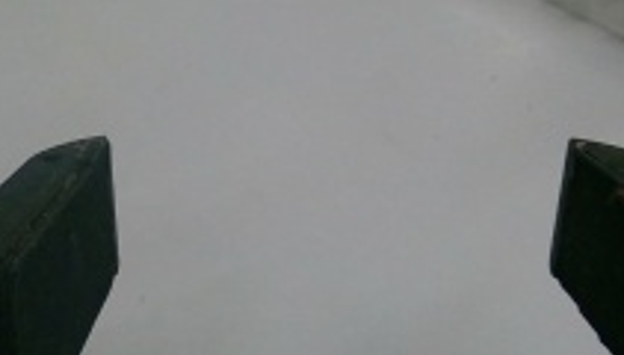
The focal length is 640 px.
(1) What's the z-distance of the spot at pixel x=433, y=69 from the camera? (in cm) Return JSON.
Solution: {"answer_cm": 29.5}
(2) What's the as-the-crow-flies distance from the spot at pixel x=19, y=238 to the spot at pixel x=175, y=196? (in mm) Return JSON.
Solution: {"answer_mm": 154}
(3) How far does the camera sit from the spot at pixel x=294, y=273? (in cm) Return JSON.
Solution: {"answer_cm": 20.5}
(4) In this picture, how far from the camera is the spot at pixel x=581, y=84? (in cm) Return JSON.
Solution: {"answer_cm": 29.9}
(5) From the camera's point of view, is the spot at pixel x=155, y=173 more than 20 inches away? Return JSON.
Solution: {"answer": false}
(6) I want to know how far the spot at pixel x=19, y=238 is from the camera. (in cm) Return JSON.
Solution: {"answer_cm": 7.0}
